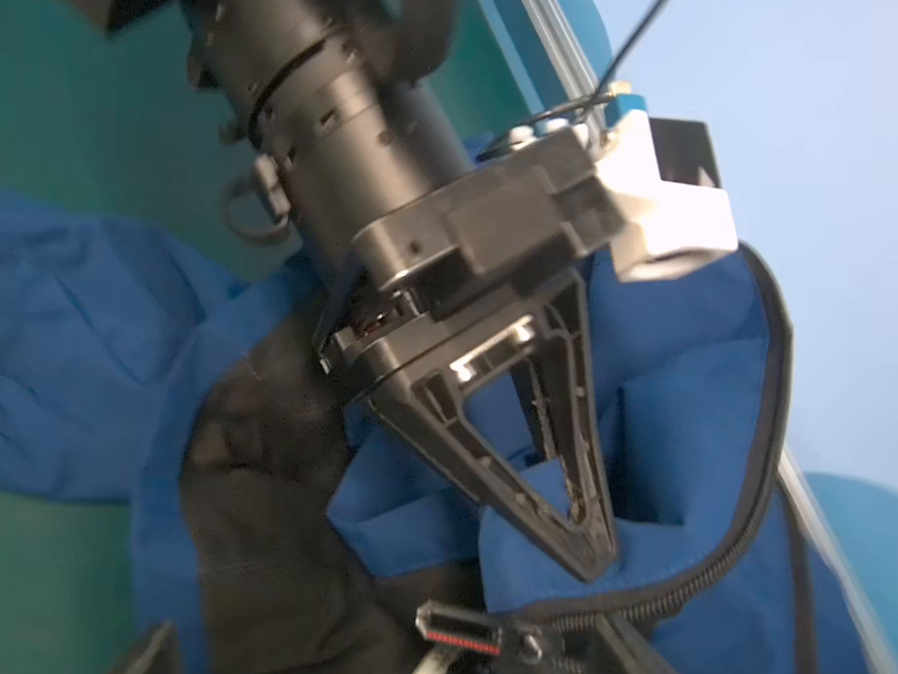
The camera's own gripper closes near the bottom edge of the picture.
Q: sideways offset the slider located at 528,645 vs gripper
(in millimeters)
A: 43 mm to the right, approximately.
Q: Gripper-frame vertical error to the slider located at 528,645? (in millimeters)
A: It's 44 mm down in the gripper's frame.
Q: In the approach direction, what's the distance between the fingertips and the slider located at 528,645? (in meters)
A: Around 0.030 m to go.
